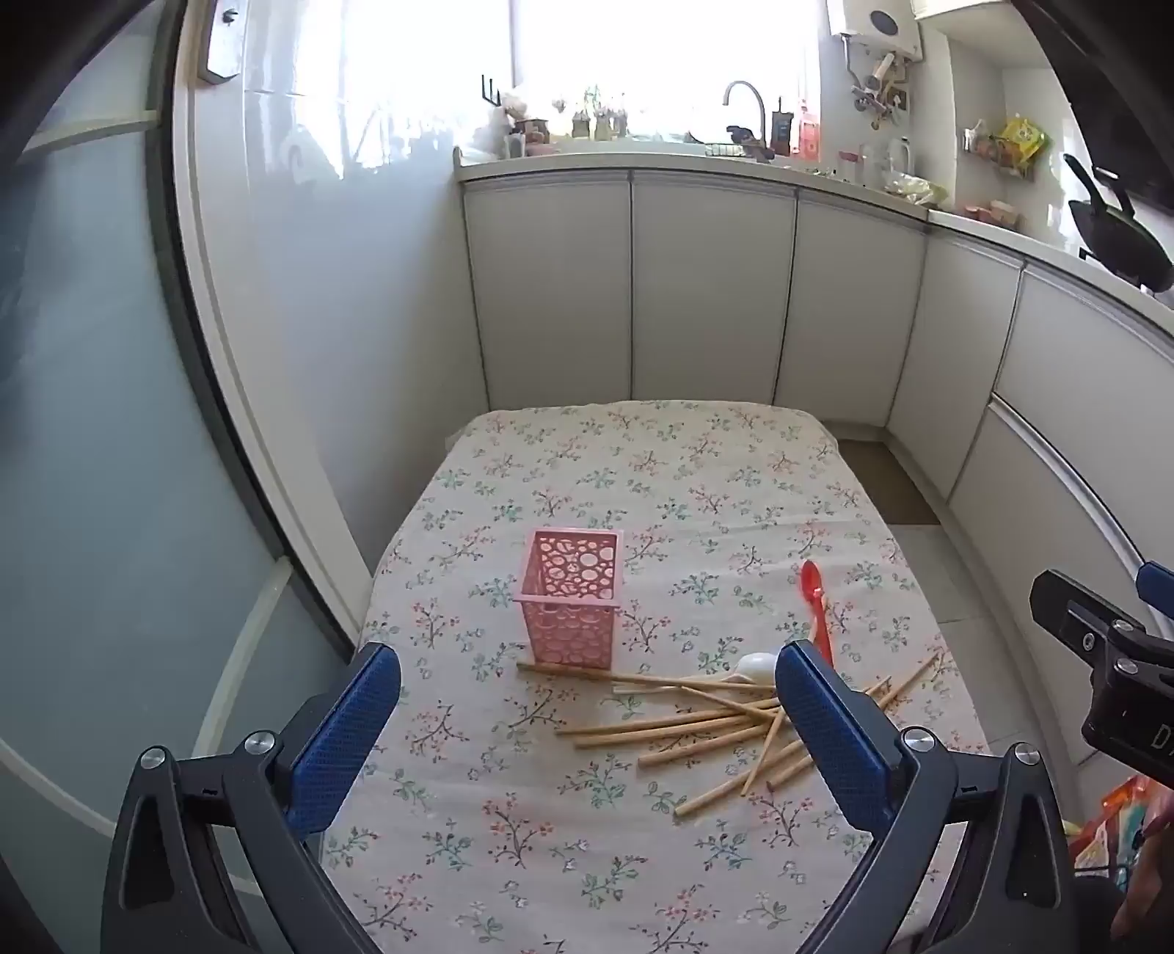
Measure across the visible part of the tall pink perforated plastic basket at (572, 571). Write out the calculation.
Physical span ≈ 11.8 cm
Opposite edges: (560, 662), (574, 528)
Span in pixels = √((574 − 560)² + (662 − 528)²) = 135 px
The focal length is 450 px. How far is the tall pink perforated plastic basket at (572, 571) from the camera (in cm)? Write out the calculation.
Depth = focal length × physical span ÷ span in pixels = 450 × 11.8 ÷ 135 = 39.3 cm
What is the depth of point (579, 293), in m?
1.037
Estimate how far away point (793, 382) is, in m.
1.141
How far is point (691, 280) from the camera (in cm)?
99.0
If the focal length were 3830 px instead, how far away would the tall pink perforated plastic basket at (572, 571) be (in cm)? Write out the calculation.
Depth = focal length × physical span ÷ span in pixels = 3830 × 11.8 ÷ 135 = 334.8 cm
